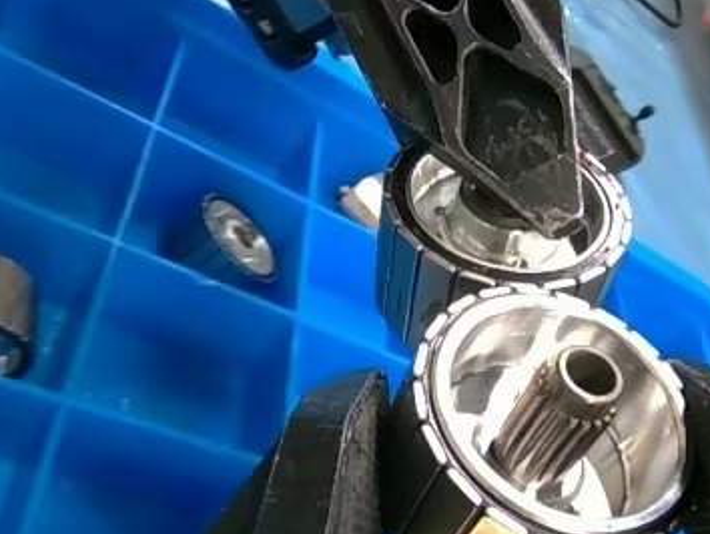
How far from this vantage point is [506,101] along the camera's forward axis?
0.333ft

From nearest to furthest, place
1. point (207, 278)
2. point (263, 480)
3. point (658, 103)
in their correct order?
point (263, 480)
point (207, 278)
point (658, 103)

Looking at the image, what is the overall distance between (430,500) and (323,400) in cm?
1.5

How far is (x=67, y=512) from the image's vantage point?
0.170 m

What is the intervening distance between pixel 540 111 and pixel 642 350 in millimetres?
33

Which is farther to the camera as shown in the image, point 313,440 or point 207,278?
point 207,278

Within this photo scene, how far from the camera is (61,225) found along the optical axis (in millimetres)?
196

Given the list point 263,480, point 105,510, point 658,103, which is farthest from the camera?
point 658,103

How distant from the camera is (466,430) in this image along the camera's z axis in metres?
0.082

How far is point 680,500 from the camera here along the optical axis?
0.259ft

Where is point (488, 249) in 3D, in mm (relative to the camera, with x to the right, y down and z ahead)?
(18, -2, 106)

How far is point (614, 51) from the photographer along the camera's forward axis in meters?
0.644

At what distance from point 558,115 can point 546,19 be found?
12mm

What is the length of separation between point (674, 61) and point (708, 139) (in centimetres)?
11.4

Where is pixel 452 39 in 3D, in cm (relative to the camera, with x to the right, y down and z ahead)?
(1.2, -2.8, 10.0)

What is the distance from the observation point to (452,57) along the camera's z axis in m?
0.101

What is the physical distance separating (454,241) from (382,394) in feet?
0.076

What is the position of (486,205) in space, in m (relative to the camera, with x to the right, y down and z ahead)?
(0.018, -0.008, 0.106)

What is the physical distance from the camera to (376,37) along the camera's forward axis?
10.3 centimetres

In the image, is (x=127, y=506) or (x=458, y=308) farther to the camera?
(x=127, y=506)

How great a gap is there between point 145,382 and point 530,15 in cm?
13.9

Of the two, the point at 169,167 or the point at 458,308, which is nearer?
the point at 458,308

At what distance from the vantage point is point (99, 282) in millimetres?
195
